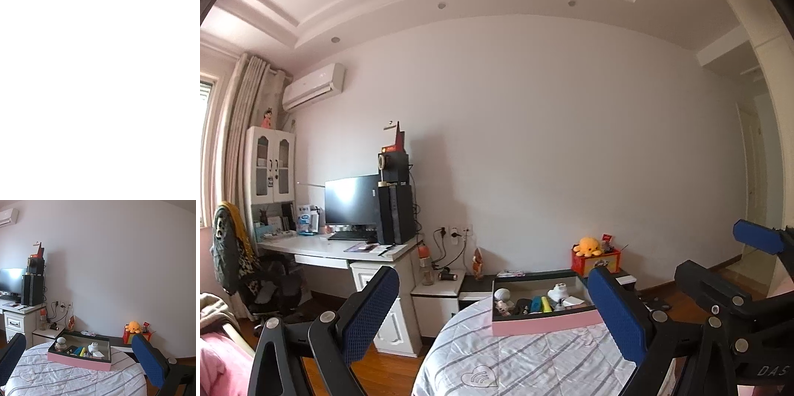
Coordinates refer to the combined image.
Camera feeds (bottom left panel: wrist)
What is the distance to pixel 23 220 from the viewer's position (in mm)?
1576

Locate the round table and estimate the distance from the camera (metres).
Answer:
(76,394), 0.326 metres

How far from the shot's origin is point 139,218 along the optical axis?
152.6cm

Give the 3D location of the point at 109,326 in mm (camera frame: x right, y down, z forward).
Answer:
(155, 379, 1653)

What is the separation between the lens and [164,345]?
1.650 metres

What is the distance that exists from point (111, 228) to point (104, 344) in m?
1.502

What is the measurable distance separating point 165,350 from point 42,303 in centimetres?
194.8

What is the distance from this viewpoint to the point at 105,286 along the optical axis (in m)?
1.616

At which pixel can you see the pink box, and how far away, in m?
[79, 360], 0.486 m

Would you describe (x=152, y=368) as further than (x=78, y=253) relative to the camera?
No

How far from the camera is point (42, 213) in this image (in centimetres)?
155.9

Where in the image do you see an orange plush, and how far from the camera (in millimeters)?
(134, 326), 1443 millimeters

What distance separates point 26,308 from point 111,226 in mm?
1512

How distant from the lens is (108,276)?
63.24 inches

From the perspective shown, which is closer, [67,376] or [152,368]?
[152,368]

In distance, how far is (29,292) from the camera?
1.315m

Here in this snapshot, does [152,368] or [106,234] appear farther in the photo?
[106,234]

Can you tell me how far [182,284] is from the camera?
1577 millimetres

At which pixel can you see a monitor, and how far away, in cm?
(12, 280), 149.0 cm

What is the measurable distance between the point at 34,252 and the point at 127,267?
1.203 m

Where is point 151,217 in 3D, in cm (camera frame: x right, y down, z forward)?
(86.1, -119.1, 151.6)
